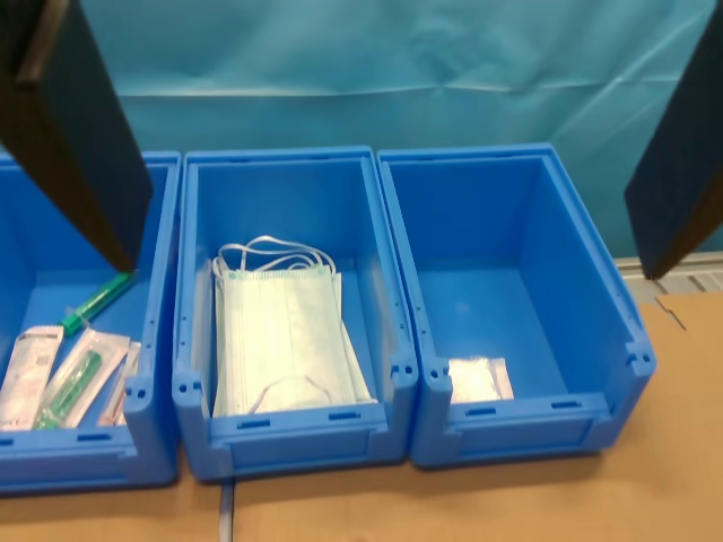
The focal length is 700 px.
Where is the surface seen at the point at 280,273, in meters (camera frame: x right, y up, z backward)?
(-0.075, -0.004, -0.621)

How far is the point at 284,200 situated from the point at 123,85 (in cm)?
20.5

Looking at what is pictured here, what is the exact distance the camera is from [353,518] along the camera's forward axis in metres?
0.470

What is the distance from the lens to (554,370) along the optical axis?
1.889 ft

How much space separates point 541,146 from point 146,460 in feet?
1.279

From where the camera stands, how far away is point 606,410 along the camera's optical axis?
47.6 cm

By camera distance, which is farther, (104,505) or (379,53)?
(379,53)

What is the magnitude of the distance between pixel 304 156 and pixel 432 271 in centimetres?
17.0

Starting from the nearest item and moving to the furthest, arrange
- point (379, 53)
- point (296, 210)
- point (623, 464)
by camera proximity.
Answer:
point (623, 464)
point (296, 210)
point (379, 53)

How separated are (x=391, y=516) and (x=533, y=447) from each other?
0.366 ft

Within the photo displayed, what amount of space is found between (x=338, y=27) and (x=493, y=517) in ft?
1.473

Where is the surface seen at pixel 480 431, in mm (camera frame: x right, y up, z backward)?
(78, -109, -468)

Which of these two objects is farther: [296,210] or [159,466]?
[296,210]

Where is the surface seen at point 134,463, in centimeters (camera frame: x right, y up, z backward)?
(-14.7, -12.4, -45.0)

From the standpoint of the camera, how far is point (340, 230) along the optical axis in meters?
0.624

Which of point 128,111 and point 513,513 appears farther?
point 128,111

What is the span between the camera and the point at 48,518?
46.4 cm

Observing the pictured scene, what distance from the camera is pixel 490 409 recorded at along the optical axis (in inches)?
18.61

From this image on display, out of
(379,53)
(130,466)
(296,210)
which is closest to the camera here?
(130,466)

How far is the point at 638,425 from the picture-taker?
545 millimetres

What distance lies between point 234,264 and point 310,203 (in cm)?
9.3

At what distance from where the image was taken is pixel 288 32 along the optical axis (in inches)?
25.68

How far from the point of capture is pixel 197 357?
452 millimetres
